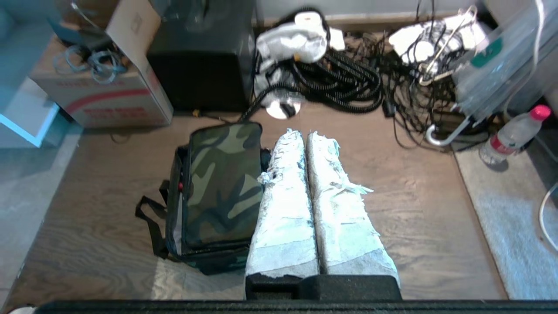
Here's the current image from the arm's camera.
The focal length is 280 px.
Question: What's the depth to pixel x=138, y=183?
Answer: 79.7 cm

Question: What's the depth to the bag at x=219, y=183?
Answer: 60.2 cm

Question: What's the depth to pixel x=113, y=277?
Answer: 67.2 cm

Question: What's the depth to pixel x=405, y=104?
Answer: 88.4 cm

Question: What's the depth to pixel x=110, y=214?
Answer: 75.2 cm

